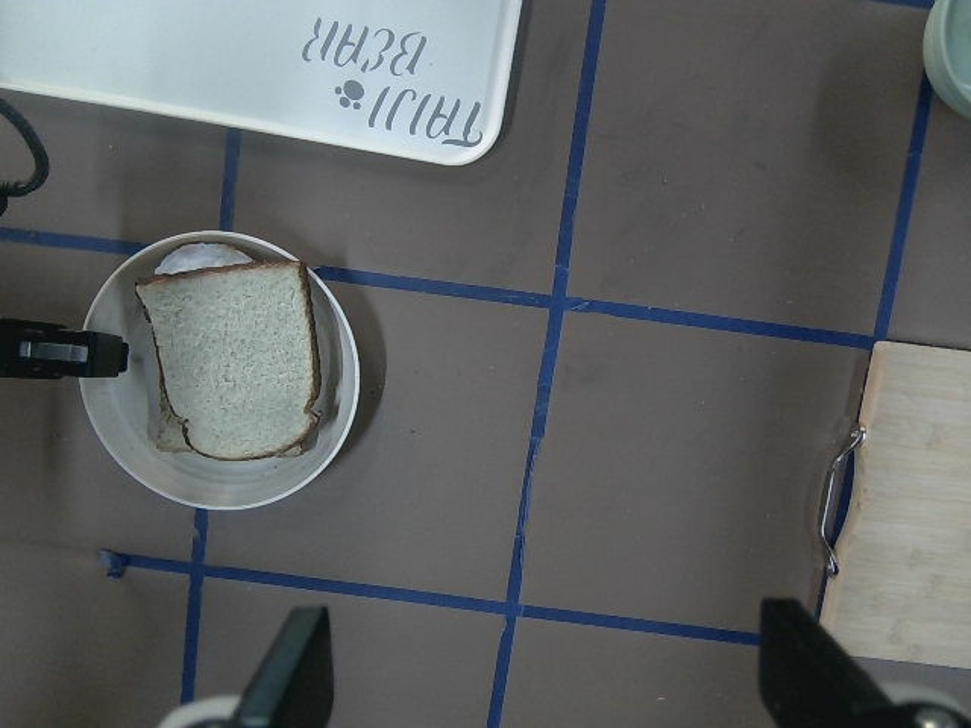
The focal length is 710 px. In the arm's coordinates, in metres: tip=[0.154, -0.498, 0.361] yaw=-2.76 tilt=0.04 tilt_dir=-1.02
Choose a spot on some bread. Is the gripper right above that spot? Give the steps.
Bread: pixel (234, 325)
Where the gripper would land: (510, 406)
Offset right in the picture ≈ -0.186 m
Offset up in the picture ≈ 0.066 m
Picture right, in the arm's axes = (cos(yaw), sin(yaw)) = (cos(-2.76), sin(-2.76)) = (-0.928, -0.372)
Picture up, in the arm's axes = (-sin(yaw), cos(yaw)) = (0.372, -0.928)
Move = offset right × picture right + offset up × picture up = -0.186 × (-0.928, -0.372) + 0.066 × (0.372, -0.928) = (0.197, 0.008) m
Target = tip + move = (0.154, -0.498) + (0.197, 0.008) = (0.351, -0.490) m
Distance to move = √(0.197² + 0.008²) = 0.197 m
Lined up (within 0.02 m)? 0.197 ≥ 0.02, so no
